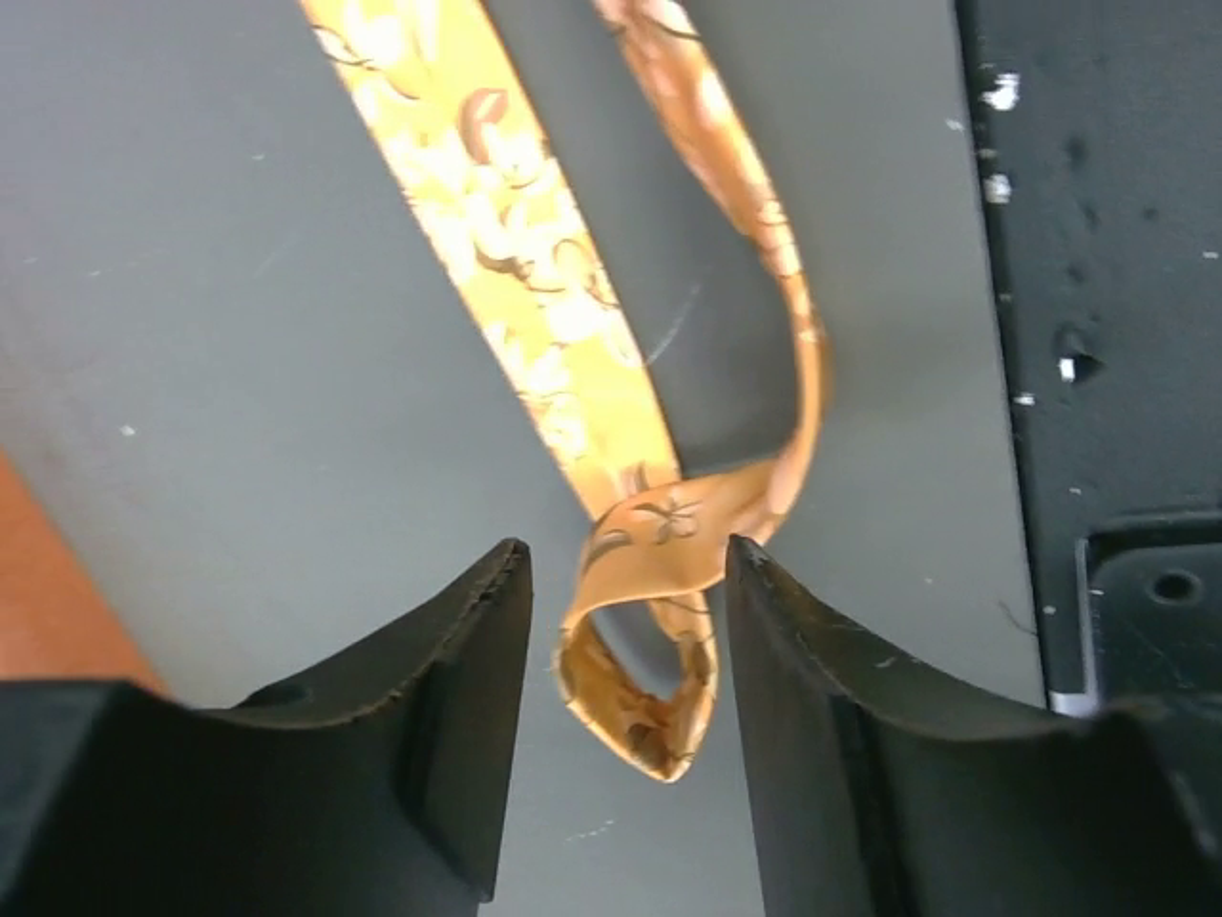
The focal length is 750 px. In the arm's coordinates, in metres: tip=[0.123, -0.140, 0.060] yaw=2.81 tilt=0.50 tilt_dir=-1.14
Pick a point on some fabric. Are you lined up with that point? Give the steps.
Fabric: pixel (426, 71)
Spot straight below the gripper: (698, 443)
Offset right in the image ≈ -0.063 m
Offset up in the image ≈ 0.085 m
Image right, in the arm's axes = (cos(yaw), sin(yaw)) = (cos(2.81), sin(2.81)) = (-0.946, 0.326)
Image up, in the arm's axes = (-sin(yaw), cos(yaw)) = (-0.326, -0.946)
Move = offset right × image right + offset up × image up = -0.063 × (-0.946, 0.326) + 0.085 × (-0.326, -0.946) = (0.032, -0.101) m
New position = tip + move = (0.123, -0.140) + (0.032, -0.101) = (0.155, -0.241) m
Distance to move = √(0.032² + (-0.101)²) = 0.106 m
Lined up (within 0.02 m)? 0.106 ≥ 0.02, so no
